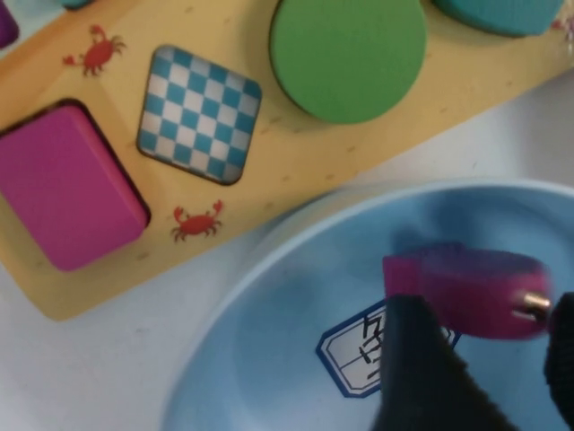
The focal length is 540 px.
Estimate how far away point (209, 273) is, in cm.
15.0
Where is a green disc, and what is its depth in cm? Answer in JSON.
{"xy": [349, 54], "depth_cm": 12.3}
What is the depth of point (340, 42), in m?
0.122
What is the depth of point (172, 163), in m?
0.136
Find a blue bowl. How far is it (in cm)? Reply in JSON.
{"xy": [270, 341], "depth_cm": 15.4}
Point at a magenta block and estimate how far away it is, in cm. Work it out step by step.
Pixel: (67, 184)
Opposite edges: (24, 124), (108, 252)
Size in the image = √((108 − 24)² + (252 − 124)²) = 153 px
Actual size ≈ 3.4 cm
Depth = focal length × actual size ÷ size in the image = 540 × 3.4 ÷ 153 = 12.0 cm
